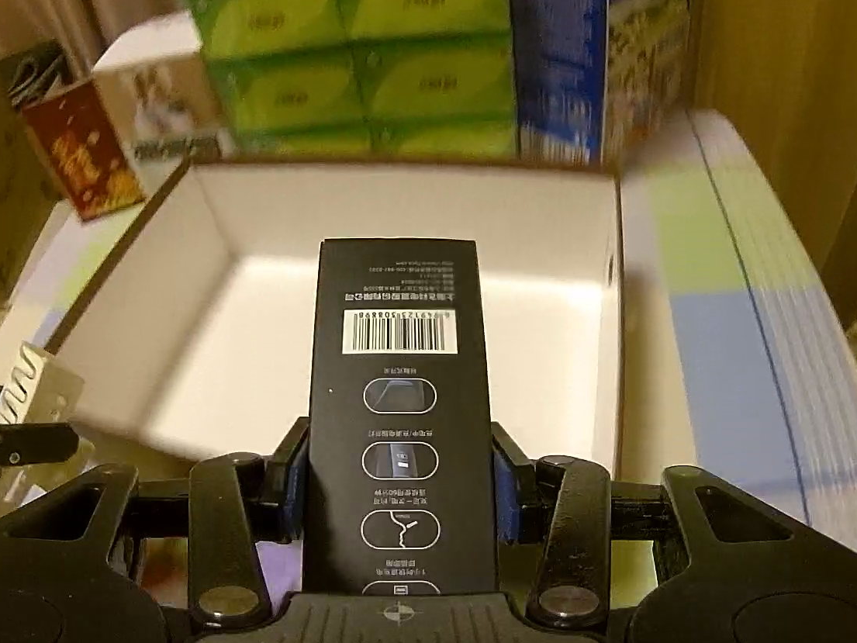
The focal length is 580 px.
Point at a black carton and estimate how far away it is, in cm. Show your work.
Position in the image: (401, 477)
Opposite edges: (310, 417), (488, 417)
Span in the image = 488 − 310 = 178 px
Physical span ≈ 3.8 cm
Distance from the camera = focal length × physical span ÷ span in the image = 580 × 3.8 ÷ 178 = 12.4 cm
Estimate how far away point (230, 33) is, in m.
0.447
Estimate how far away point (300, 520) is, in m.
0.105
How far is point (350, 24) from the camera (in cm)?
43.5
